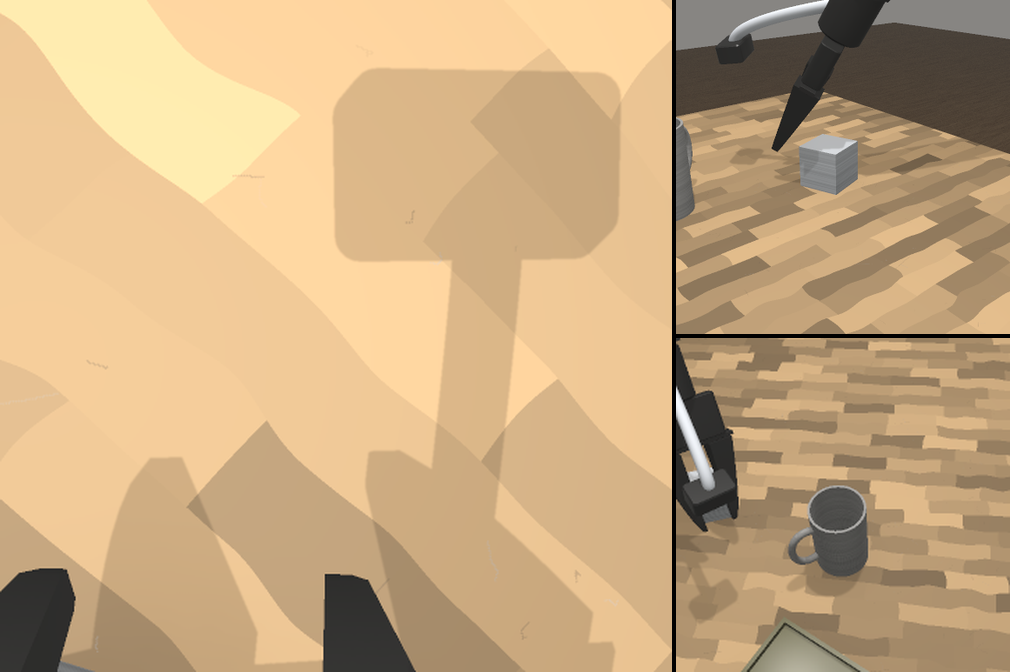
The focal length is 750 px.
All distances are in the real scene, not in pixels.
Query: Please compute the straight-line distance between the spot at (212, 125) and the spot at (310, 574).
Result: 0.098 m
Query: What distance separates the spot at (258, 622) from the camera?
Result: 0.165 m
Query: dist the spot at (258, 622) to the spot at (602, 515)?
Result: 0.082 m
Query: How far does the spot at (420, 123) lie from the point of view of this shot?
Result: 0.159 m
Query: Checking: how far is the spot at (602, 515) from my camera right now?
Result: 0.174 m
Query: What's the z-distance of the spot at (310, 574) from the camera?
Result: 0.165 m
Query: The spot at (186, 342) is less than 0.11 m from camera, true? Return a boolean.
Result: false
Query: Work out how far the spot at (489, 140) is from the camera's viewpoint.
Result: 0.161 m
